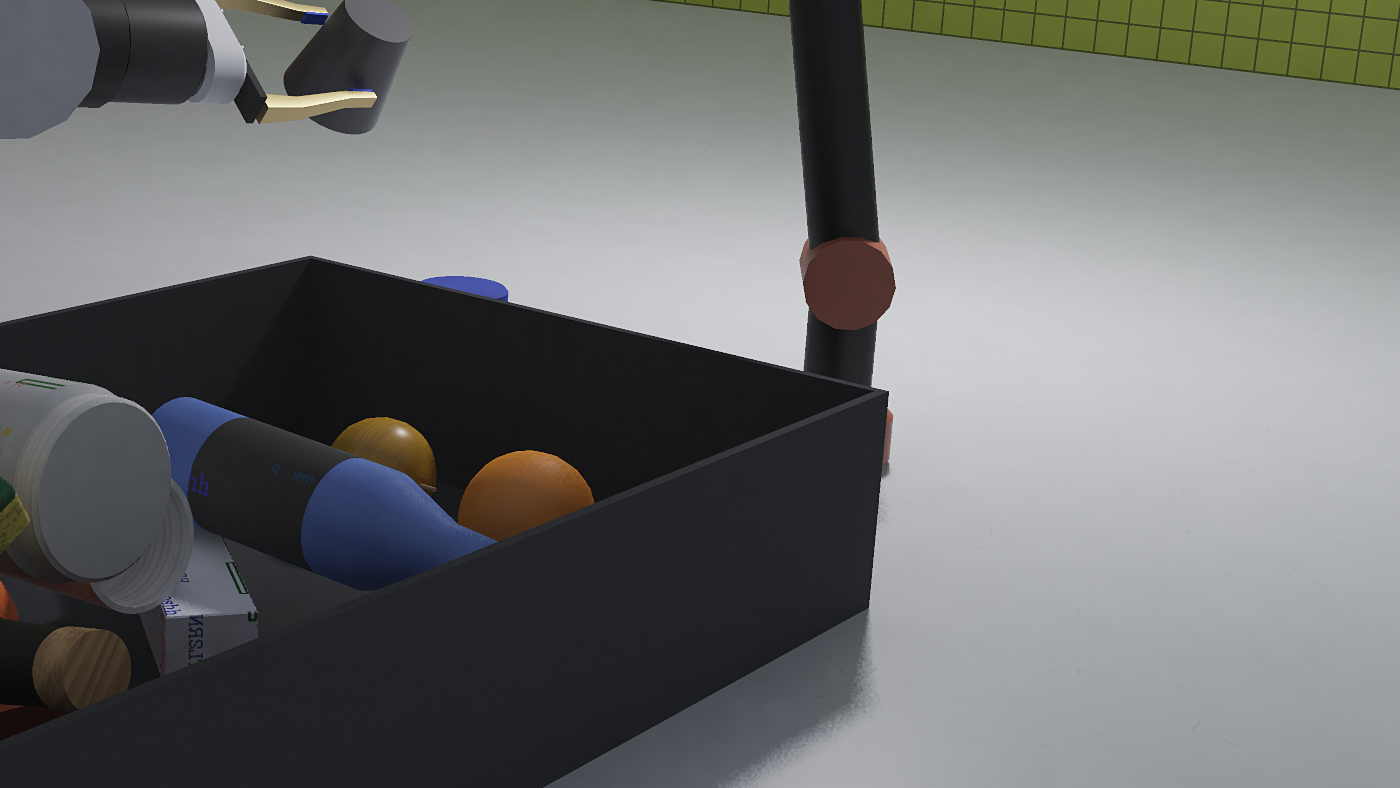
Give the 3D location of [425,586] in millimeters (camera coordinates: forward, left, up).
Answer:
(908, 107, -75)

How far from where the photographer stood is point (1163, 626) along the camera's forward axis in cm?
124.6

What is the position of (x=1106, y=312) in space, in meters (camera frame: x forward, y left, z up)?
(1.932, -0.336, 0.067)

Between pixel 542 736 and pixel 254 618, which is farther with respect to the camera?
pixel 254 618

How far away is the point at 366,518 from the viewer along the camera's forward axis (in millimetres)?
1093

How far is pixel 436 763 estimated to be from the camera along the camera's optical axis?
93.9 centimetres

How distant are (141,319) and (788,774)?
484mm

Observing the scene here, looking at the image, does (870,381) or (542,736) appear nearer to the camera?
(542,736)

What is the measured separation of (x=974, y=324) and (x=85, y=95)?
0.760 metres

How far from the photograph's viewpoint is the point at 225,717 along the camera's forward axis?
2.707 ft

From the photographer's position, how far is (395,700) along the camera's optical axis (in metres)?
0.907

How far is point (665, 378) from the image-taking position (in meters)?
1.281

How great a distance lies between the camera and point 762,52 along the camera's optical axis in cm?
332.1

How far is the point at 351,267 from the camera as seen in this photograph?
4.570ft

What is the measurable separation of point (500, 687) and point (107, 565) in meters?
0.169

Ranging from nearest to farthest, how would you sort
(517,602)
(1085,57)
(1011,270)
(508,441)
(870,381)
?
(517,602) → (508,441) → (870,381) → (1011,270) → (1085,57)

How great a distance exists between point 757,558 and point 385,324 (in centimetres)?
35.5
